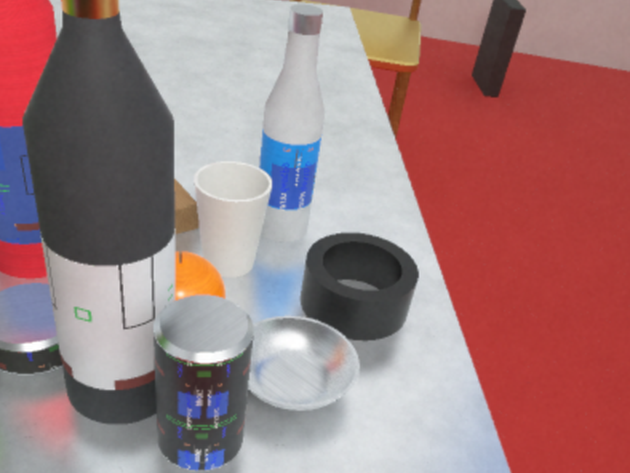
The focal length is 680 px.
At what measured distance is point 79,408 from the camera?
511 millimetres

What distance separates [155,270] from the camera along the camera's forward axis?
1.474 feet

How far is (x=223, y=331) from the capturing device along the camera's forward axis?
1.435 ft

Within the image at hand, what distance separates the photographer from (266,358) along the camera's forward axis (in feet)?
1.919

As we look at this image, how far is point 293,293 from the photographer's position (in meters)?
0.674

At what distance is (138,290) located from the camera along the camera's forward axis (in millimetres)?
445

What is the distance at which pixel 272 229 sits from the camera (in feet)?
2.421

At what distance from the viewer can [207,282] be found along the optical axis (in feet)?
1.862
